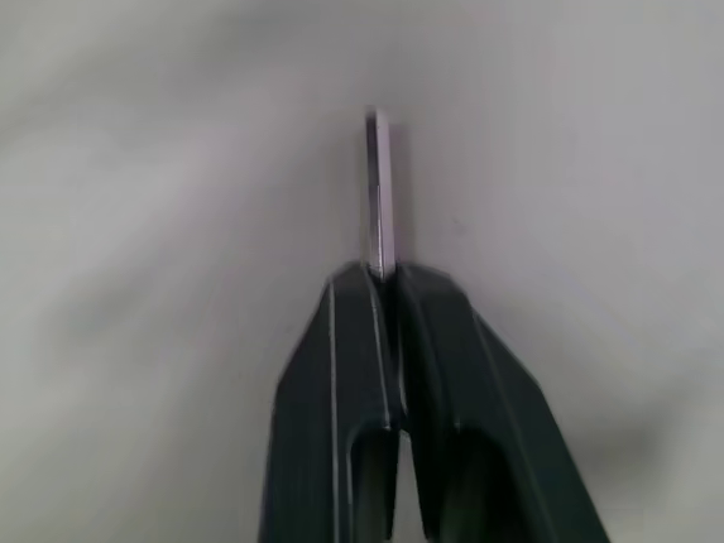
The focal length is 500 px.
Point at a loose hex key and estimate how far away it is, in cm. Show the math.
Location: (375, 196)
Endpoints: (375, 108), (384, 275)
Apparent span = √((384 − 375)² + (275 − 108)²) = 167 px
Physical span ≈ 3.5 cm
Distance = focal length × physical span / apparent span = 500 × 3.5 / 167 = 10.5 cm
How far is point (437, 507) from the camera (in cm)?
6.6
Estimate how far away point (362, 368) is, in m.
0.065
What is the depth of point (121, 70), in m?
0.106
